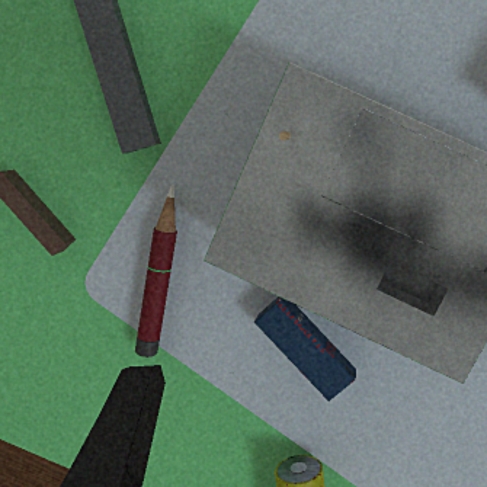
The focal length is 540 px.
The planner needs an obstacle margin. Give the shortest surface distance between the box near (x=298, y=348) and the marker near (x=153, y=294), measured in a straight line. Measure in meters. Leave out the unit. 0.064
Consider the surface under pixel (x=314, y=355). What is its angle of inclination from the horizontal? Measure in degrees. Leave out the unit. 0
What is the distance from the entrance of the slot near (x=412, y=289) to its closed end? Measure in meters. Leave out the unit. 0.023
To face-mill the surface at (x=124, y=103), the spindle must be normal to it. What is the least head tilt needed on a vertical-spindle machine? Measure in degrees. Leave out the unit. 0
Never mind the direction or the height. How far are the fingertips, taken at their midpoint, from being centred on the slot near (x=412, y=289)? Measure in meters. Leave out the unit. 0.043
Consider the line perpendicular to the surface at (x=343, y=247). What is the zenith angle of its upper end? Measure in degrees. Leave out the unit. 0
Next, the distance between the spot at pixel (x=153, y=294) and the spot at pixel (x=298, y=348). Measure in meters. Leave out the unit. 0.104
